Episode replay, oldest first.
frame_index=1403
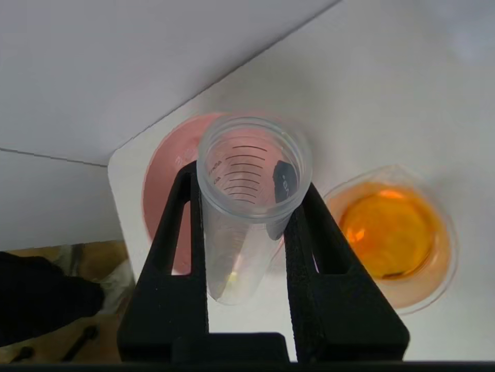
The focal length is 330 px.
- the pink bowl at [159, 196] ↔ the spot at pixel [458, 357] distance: 11.2 inches
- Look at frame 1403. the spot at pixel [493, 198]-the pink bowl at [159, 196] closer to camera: the spot at pixel [493, 198]
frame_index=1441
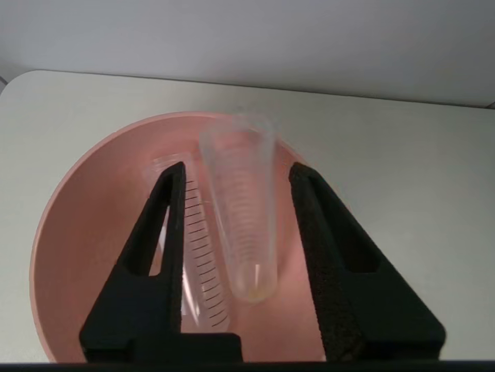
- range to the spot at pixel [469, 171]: 10.3 inches
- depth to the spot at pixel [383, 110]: 10.6 inches
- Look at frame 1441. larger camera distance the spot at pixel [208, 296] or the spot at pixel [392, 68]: the spot at pixel [392, 68]
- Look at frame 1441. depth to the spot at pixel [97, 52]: 8.9 inches
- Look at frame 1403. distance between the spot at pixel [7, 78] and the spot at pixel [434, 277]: 15.0 inches
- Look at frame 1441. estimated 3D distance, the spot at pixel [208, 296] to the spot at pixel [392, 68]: 7.6 inches
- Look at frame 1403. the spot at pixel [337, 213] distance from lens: 12.3 inches
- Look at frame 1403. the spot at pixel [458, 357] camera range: 10.8 inches
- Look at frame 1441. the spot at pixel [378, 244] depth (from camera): 9.5 inches
